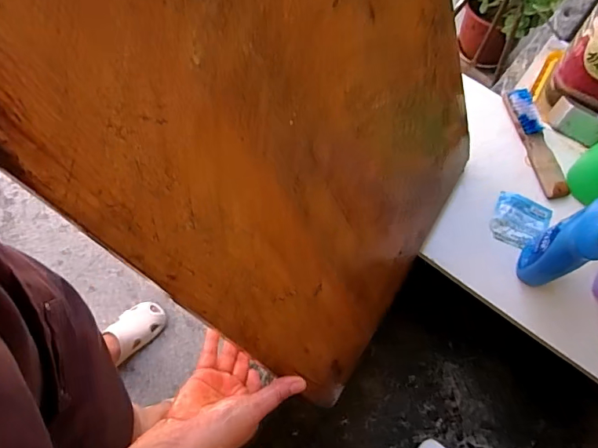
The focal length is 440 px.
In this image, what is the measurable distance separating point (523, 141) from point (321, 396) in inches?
21.70

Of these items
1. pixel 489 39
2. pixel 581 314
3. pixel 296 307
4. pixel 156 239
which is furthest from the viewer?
pixel 489 39

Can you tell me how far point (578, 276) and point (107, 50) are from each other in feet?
2.381

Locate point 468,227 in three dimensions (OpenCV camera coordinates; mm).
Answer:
(273, 6, 705)

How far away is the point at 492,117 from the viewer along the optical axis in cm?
77.7

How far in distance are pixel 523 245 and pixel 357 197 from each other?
367mm

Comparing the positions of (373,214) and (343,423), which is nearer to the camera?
(373,214)

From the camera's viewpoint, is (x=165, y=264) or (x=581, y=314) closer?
(x=165, y=264)

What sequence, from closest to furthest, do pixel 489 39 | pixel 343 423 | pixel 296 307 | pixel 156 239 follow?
pixel 156 239, pixel 296 307, pixel 343 423, pixel 489 39

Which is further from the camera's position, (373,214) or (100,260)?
(100,260)

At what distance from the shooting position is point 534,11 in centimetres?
132.4

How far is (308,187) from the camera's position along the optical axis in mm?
408

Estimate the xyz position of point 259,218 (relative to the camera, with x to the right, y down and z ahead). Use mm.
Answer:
(-33, -5, 365)

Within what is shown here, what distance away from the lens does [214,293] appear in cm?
34.7

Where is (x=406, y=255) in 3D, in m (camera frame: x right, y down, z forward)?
(0.151, 0.044, 0.616)

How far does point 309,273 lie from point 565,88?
2.243 feet

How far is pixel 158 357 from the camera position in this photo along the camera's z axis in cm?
124.9

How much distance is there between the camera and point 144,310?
124.2 centimetres

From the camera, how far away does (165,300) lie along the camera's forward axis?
4.241ft

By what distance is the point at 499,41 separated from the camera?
57.51 inches

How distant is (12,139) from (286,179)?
0.701ft

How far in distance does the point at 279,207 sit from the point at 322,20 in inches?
6.28

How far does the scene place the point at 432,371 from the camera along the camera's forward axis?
810 millimetres
